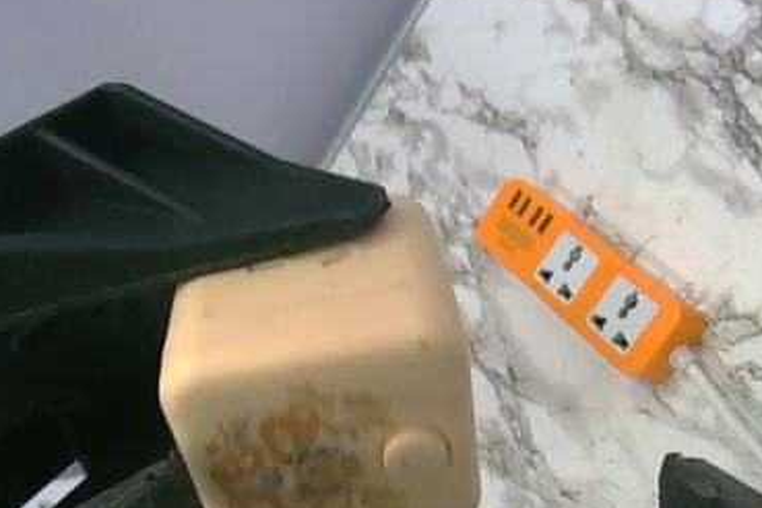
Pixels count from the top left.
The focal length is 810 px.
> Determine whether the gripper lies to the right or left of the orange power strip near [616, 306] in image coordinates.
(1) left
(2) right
1
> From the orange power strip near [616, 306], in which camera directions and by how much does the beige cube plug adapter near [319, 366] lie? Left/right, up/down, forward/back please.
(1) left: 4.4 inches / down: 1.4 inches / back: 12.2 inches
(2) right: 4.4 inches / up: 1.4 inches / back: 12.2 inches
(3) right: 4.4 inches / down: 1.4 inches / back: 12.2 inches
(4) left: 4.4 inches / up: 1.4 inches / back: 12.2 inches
1
